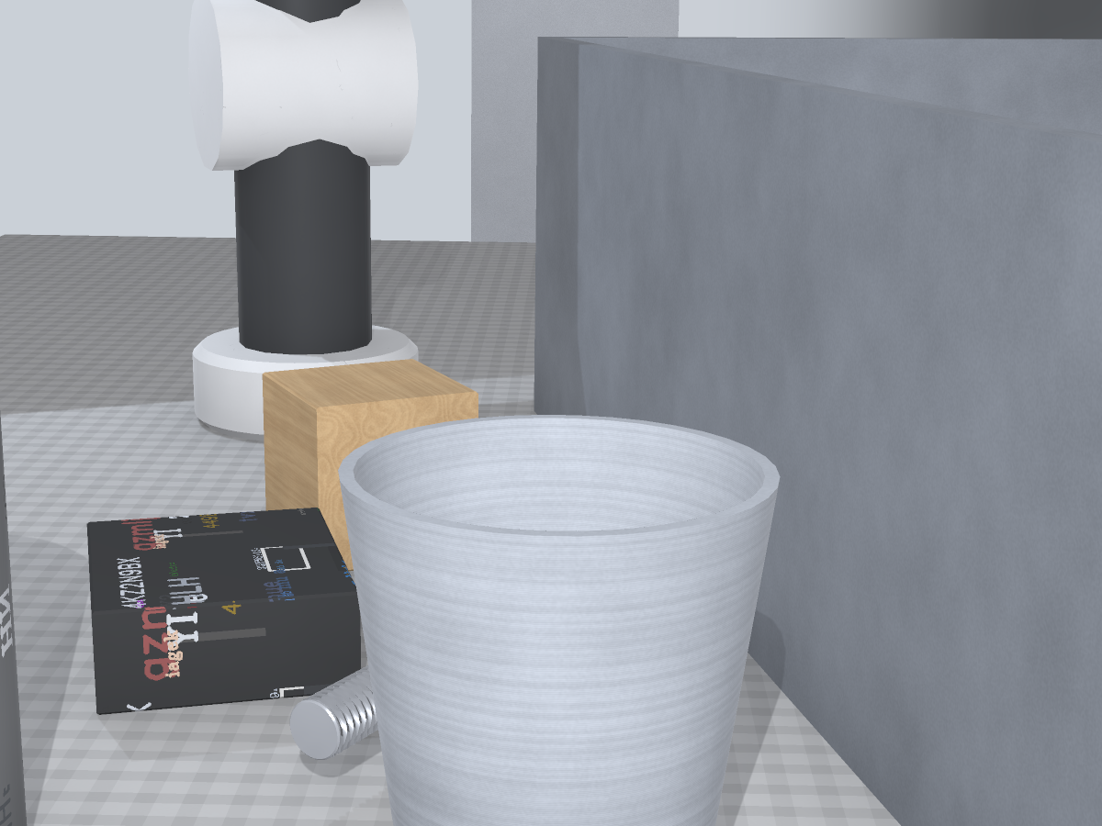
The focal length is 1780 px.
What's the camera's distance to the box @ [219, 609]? 489 mm
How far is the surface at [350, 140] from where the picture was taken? 761 mm
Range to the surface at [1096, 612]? 336 mm
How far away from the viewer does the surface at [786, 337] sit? 494 mm
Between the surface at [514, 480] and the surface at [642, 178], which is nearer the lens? The surface at [514, 480]
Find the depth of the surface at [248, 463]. 734 mm
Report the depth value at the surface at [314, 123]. 747 mm
